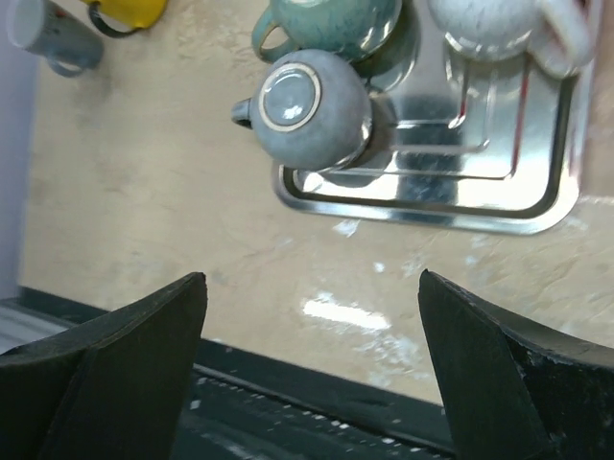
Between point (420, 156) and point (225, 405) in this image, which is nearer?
point (420, 156)

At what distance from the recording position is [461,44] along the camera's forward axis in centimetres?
26.9

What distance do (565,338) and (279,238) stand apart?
318mm

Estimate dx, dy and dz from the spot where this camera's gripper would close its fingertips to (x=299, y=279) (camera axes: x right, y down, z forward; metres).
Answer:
(-0.013, 0.025, 0.225)

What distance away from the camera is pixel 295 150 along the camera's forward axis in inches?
11.37

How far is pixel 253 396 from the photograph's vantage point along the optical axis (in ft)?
1.286

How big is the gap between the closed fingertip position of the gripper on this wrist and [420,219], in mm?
195

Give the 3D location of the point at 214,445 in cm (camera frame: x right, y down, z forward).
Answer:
(-10.9, 22.7, 40.6)

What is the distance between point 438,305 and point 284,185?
0.887 feet

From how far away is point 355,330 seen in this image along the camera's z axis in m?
0.348

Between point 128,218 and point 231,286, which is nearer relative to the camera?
point 231,286

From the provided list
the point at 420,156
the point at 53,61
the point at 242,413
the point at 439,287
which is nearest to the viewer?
the point at 439,287

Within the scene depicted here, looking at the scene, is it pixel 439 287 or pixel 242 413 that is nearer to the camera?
pixel 439 287

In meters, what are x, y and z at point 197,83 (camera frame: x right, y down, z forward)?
(-0.138, -0.179, 0.441)

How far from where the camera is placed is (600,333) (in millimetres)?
267

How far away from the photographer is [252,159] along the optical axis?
403mm

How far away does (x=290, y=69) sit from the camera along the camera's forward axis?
28.2 centimetres

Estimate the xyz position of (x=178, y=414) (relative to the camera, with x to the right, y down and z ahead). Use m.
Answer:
(-0.044, 0.058, 0.120)

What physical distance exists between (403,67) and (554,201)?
0.170 metres

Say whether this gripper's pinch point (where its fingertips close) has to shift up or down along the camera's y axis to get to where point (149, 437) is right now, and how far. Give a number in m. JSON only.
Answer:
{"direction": "down", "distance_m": 0.035}

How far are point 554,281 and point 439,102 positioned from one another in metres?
0.170

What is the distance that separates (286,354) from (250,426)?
0.292ft

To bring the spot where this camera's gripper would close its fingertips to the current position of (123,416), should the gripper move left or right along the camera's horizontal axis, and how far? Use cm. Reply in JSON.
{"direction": "left", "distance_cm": 4.2}

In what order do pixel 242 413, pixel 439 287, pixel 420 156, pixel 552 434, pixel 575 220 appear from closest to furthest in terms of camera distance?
1. pixel 552 434
2. pixel 439 287
3. pixel 575 220
4. pixel 420 156
5. pixel 242 413

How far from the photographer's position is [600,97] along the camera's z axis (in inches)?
10.66

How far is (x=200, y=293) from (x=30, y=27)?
0.500 m

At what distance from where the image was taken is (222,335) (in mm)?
415
